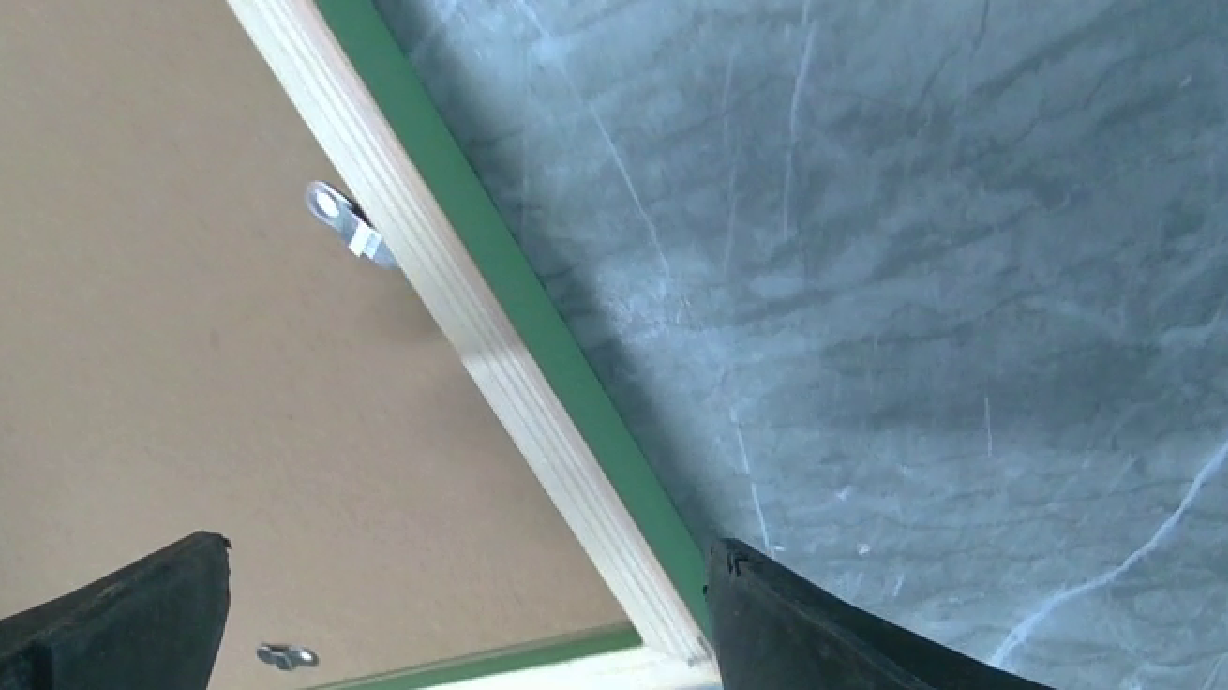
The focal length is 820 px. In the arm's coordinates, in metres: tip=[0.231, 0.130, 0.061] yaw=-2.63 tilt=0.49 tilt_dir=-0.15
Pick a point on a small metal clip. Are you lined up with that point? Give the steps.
Small metal clip: pixel (332, 207)
Going straight down, the gripper lands at: (536, 446)
Offset right in the image ≈ -0.049 m
Offset up in the image ≈ 0.046 m
Image right, in the arm's axes = (cos(yaw), sin(yaw)) = (cos(-2.63), sin(-2.63)) = (-0.872, -0.490)
Image up, in the arm's axes = (-sin(yaw), cos(yaw)) = (0.490, -0.872)
Move = offset right × image right + offset up × image up = -0.049 × (-0.872, -0.490) + 0.046 × (0.490, -0.872) = (0.065, -0.016) m
Target = tip + move = (0.231, 0.130) + (0.065, -0.016) = (0.296, 0.114) m
Distance to move = √(0.065² + (-0.016)²) = 0.067 m
Lined up (within 0.02 m)? 0.067 ≥ 0.02, so no
